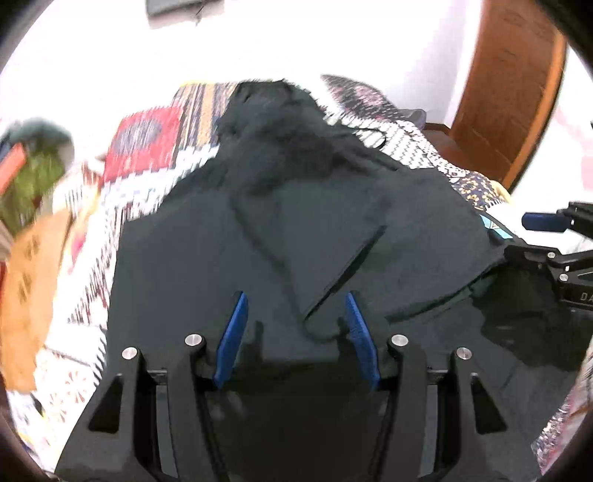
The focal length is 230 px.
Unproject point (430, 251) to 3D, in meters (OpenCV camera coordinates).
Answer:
(0.147, 0.013, 0.222)

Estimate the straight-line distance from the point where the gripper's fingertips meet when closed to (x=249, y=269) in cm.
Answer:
7.7

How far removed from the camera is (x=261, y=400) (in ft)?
0.419

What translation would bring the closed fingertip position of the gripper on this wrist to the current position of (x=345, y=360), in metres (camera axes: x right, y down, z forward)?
(0.036, 0.054, 0.018)

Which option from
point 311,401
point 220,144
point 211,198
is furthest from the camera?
point 220,144

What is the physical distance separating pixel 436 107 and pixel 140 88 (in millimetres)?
2150

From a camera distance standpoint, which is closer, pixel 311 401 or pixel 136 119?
pixel 311 401

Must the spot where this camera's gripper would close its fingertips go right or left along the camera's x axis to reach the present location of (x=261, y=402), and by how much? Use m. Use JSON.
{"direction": "left", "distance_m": 0.024}

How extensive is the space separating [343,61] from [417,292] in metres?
1.403

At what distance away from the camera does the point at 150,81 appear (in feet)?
2.538

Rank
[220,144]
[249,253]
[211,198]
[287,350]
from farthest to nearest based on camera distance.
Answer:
[220,144] > [211,198] > [249,253] > [287,350]

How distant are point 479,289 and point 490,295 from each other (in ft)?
0.050

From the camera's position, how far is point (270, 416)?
120mm

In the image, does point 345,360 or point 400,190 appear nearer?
point 345,360

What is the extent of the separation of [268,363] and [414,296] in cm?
14.0

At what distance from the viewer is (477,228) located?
235 millimetres

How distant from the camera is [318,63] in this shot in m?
1.017

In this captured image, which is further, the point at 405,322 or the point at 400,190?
the point at 400,190

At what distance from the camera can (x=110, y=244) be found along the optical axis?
248 millimetres

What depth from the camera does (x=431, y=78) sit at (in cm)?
119.7

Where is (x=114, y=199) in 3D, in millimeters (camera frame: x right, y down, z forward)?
(-300, -67, 282)

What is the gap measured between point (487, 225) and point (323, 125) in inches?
11.19

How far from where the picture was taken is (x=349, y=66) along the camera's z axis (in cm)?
106.7

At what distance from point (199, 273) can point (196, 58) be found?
3.912ft

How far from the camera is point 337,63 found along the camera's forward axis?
3.390 ft

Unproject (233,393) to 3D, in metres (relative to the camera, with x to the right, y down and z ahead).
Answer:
(-0.045, 0.108, 0.129)

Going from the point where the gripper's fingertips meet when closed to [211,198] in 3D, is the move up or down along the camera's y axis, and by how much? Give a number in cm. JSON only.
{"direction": "up", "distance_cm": 8.3}
